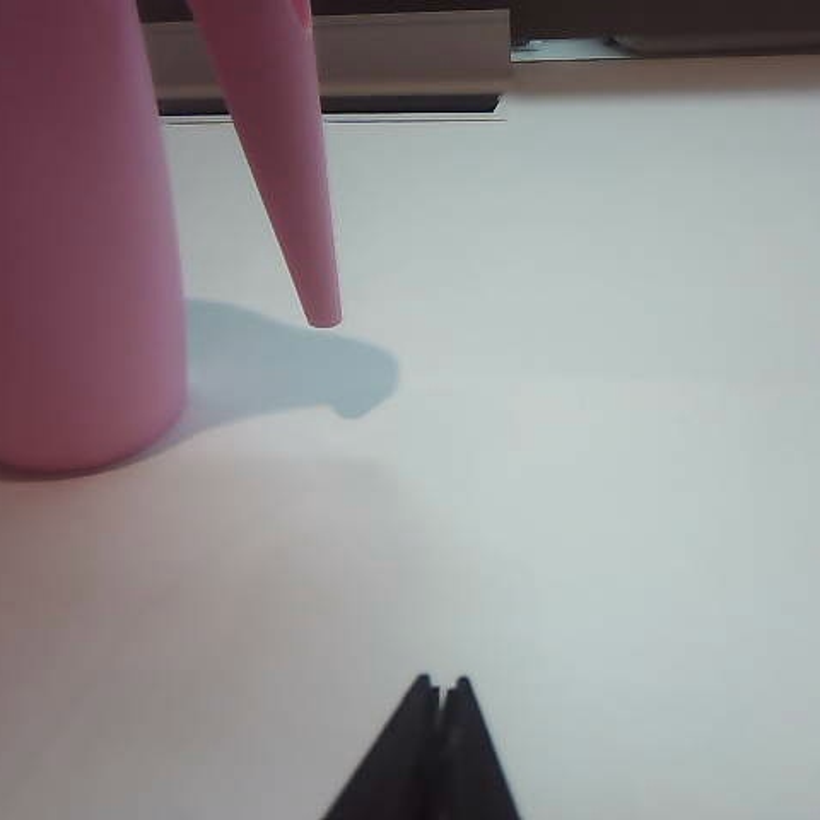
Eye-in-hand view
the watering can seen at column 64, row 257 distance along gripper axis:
0.18 m
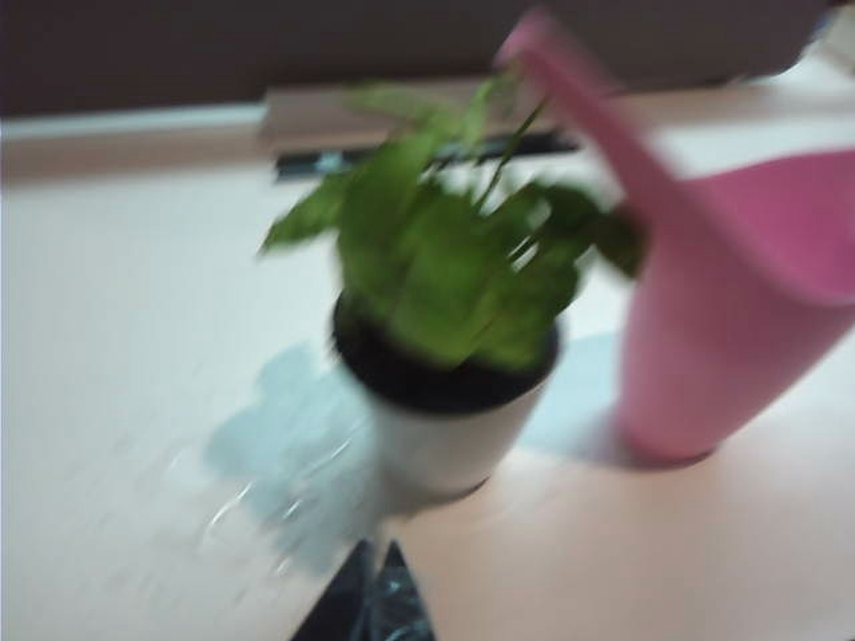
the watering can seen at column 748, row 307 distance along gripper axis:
0.21 m
